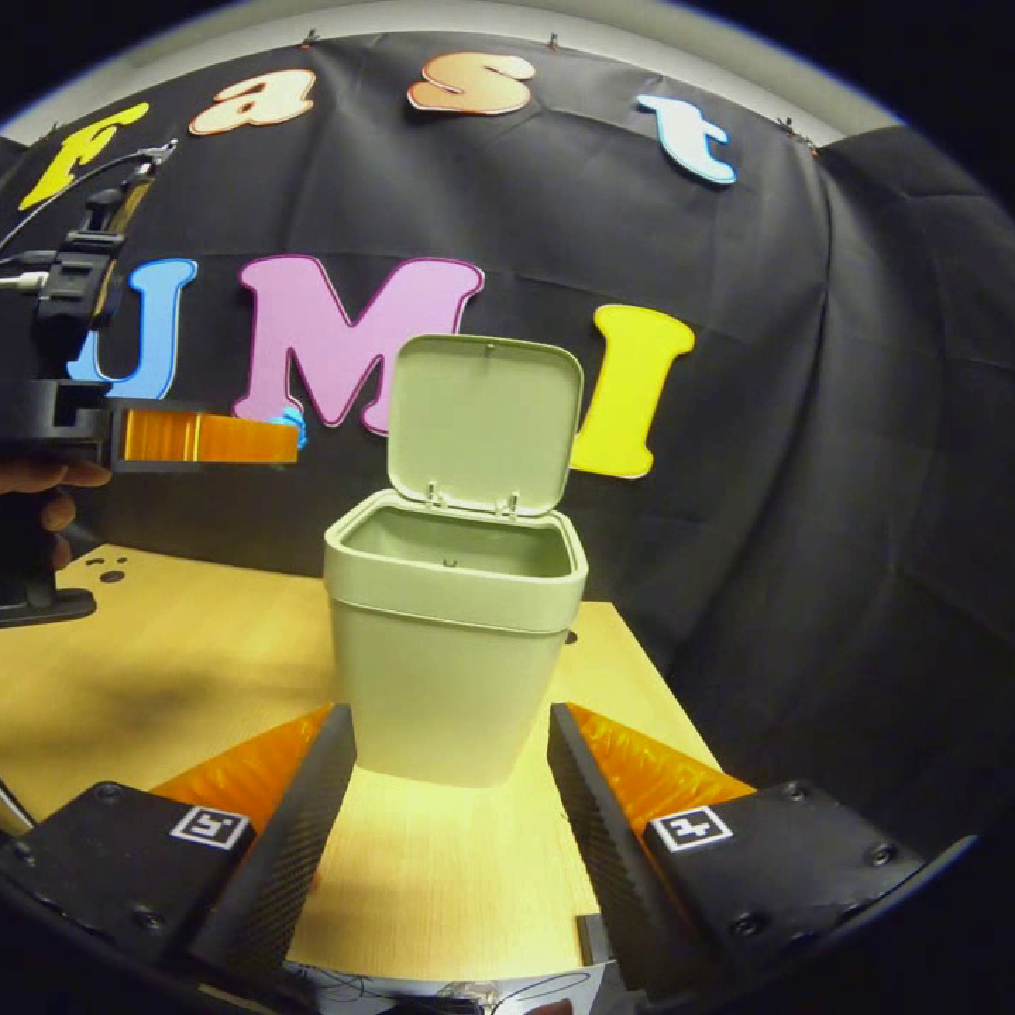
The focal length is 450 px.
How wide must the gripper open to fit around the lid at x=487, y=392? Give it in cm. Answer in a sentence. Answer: The lid at x=487, y=392 is roughly 19.2 cm across.
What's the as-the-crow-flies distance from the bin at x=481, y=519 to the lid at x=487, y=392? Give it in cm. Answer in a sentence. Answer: The distance of the bin at x=481, y=519 from the lid at x=487, y=392 is about 15.2 cm.
